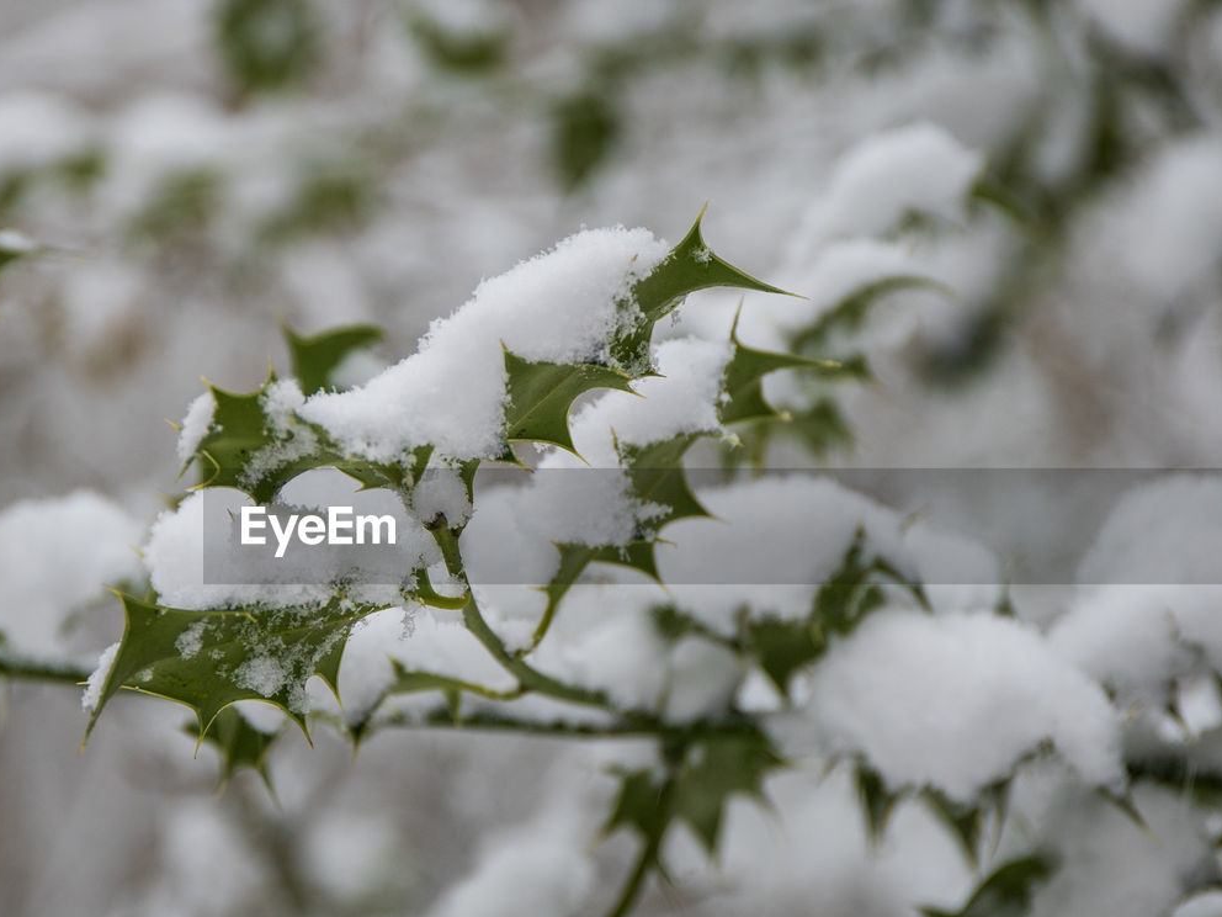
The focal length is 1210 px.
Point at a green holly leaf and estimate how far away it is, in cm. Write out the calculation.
Location: (229, 656)
Edges: (109, 668), (381, 608)
Apparent size = √((381 − 109)² + (668 − 608)²) = 279 px
Actual size ≈ 3.3 cm
Depth = focal length × actual size ÷ apparent size = 1210 × 3.3 ÷ 279 = 14.3 cm
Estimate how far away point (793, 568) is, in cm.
20.2
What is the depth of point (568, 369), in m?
0.142
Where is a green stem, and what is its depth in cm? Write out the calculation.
Location: (495, 640)
Edges: (429, 528), (598, 708)
Apparent size = √((598 − 429)² + (708 − 528)²) = 247 px
Actual size ≈ 3.2 cm
Depth = focal length × actual size ÷ apparent size = 1210 × 3.2 ÷ 247 = 15.7 cm
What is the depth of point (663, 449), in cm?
16.5
